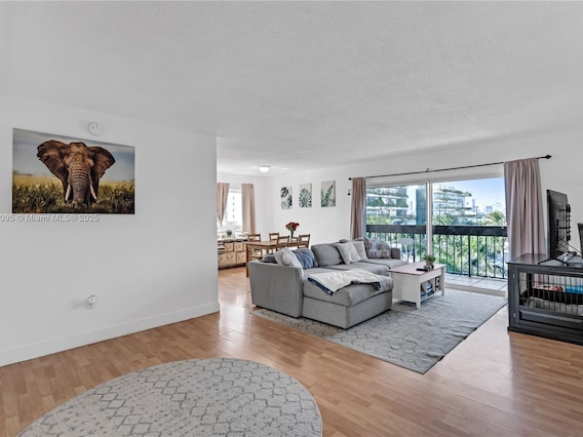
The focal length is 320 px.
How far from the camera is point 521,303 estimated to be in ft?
11.4

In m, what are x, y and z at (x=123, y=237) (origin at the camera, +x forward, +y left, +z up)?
(3.64, 1.90, -0.22)

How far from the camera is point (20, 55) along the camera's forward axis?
7.31ft

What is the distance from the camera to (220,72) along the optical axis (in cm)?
251

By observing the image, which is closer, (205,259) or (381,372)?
(381,372)

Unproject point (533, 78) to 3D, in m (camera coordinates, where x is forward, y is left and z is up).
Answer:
(2.64, -2.02, 1.17)

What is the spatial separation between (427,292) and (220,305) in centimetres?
309

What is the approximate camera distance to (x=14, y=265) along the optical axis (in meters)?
2.98

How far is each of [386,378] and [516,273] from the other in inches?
80.5

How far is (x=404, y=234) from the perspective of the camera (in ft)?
21.3

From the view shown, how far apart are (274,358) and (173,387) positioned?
0.90m

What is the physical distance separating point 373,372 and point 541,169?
162 inches

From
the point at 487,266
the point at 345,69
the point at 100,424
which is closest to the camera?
the point at 100,424

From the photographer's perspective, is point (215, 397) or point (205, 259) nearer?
point (215, 397)

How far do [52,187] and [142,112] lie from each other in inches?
45.0

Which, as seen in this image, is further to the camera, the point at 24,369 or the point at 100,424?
the point at 24,369

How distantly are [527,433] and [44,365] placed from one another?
12.3ft

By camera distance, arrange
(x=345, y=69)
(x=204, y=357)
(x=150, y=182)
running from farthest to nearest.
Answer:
1. (x=150, y=182)
2. (x=204, y=357)
3. (x=345, y=69)

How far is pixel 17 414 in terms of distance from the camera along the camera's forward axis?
2.19 m

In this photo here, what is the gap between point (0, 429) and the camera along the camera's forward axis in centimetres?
204

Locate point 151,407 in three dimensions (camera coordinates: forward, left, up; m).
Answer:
(2.19, 0.95, -1.29)

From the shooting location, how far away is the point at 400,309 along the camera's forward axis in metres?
4.34

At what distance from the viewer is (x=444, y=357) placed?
2.91m
